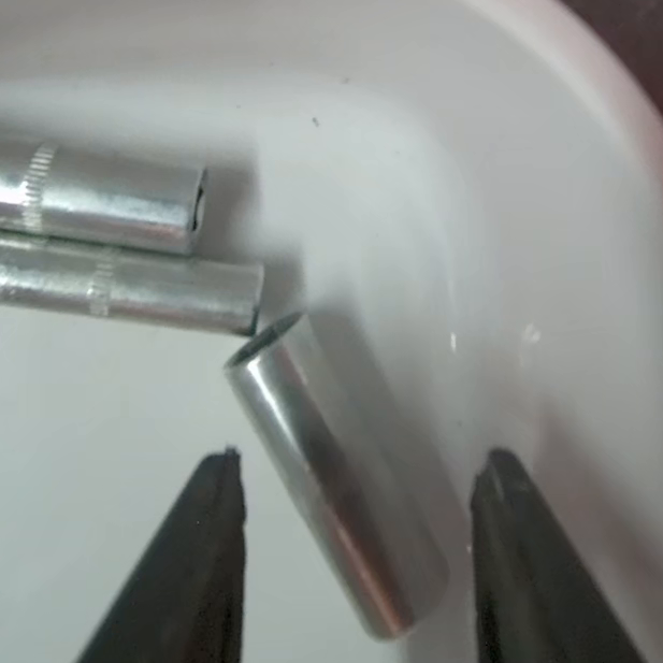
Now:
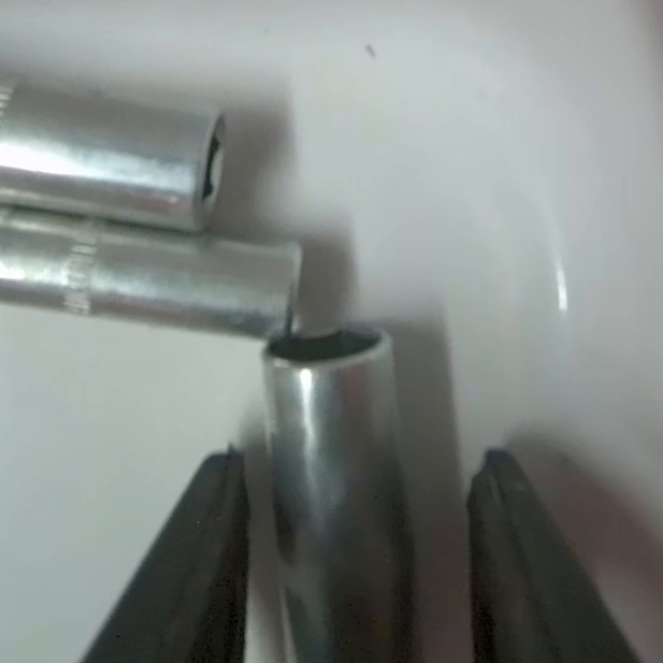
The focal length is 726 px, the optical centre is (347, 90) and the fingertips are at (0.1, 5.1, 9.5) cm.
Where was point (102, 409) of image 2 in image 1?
[114, 389]
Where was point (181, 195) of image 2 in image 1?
[177, 227]
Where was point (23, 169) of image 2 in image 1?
[62, 209]
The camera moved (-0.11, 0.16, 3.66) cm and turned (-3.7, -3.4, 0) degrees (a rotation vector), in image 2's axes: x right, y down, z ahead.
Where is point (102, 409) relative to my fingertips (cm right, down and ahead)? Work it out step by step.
Match in image 1: (114, 389)
Lens distortion: small
Corrected for the turn = (114, 389) rotated by (3.7, 3.4, 0) degrees = (166, 331)
Parallax in y = 331 - 409 = -78 px
Pixels from centre = 331 - 90 = 241 px
Depth = (focal length × move down - pixels from centre × move ahead) / parallax = (726 × 0.16 - 241 × 3.66) / (-78) = (116.16 - 882.06) / (-78) = -765.9 / (-78) = 9.8 cm
Right of the camera ≈ -3.3 cm
Down from the camera ≈ 4.0 cm
Offset = (right, down, depth) - fingertips = (-3.3, 4.0, 9.8) - (0.1, 5.1, 9.5) = (-3.4, -1.1, 0.3) cm
Between the fingers? maybe
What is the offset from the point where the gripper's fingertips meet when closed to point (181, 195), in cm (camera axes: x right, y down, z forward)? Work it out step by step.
Match in image 1: (177, 227)
Lens distortion: small
Corrected for the turn = (177, 227) rotated by (3.7, 3.4, 0) degrees = (223, 178)
Parallax in x = 223 - 181 = 42 px
Pixels from centre = 223 - 347 = -124 px
Depth = (focal length × move right - pixels from centre × move ahead) / parallax = (726 × (-0.11) - (-124) × 3.66) / 42 = (-79.86 - (-453.84)) / 42 = 373.98 / 42 = 8.9 cm
Right of the camera = (x - centre x) × depth / focal length = (181 - 347) × 8.9 / 726 = -2.0 cm
Down from the camera = (y - centre y) × depth / focal length = (195 - 90) × 8.9 / 726 = 1.3 cm
Offset = (right, down, depth) - fingertips = (-2.0, 1.3, 8.9) - (0.1, 5.1, 9.5) = (-2.1, -3.8, -0.6) cm
Between the fingers? no
